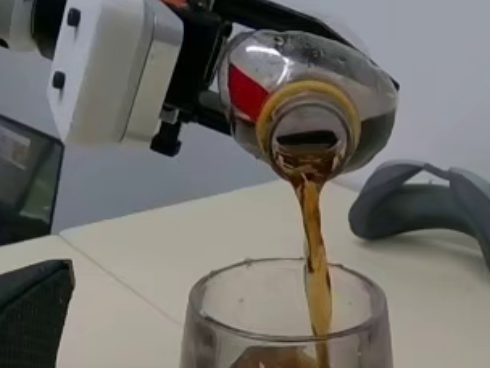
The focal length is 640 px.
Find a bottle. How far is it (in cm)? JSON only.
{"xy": [297, 89], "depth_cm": 19.0}
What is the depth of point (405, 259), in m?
0.626
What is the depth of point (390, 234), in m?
0.673
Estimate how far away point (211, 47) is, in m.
0.223
